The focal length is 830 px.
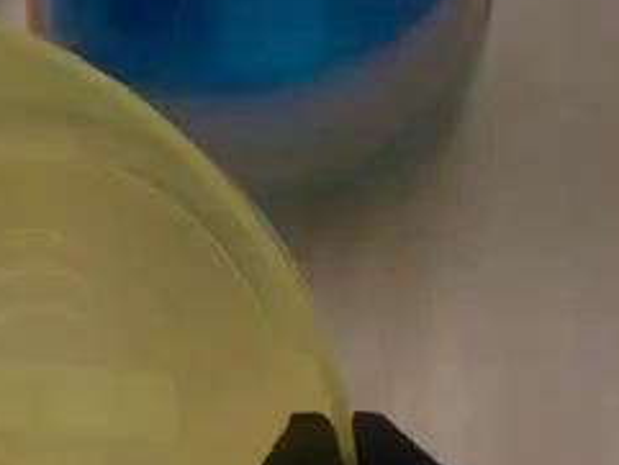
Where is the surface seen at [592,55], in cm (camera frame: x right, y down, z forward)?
(10.9, -6.8, 33.2)

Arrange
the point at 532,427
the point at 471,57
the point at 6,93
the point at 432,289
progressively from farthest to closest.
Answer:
the point at 471,57
the point at 432,289
the point at 532,427
the point at 6,93

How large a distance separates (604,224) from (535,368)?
0.06 metres

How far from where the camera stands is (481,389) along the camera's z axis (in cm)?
27.6

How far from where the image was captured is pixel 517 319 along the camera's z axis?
28.6 cm

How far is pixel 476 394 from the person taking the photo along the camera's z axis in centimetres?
27.6

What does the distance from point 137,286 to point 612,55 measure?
255mm

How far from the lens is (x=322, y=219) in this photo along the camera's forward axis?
12.54 inches

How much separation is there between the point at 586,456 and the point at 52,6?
0.747 feet

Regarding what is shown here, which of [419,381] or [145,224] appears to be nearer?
[145,224]

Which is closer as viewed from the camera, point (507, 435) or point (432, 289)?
point (507, 435)

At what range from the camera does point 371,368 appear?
287 mm

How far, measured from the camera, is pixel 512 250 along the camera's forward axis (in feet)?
0.98

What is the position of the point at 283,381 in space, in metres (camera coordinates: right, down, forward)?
(-0.004, 0.023, 0.127)

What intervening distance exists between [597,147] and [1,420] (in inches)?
9.54

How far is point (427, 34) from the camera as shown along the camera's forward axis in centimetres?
26.0

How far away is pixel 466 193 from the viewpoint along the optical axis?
1.026 ft

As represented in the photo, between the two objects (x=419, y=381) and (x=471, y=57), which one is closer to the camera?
(x=419, y=381)

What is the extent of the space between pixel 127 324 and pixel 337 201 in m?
0.19

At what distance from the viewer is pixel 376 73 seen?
259 millimetres

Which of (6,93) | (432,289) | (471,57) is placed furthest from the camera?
(471,57)

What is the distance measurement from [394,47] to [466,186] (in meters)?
0.08

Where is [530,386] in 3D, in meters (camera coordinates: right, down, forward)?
(0.073, 0.051, 0.274)
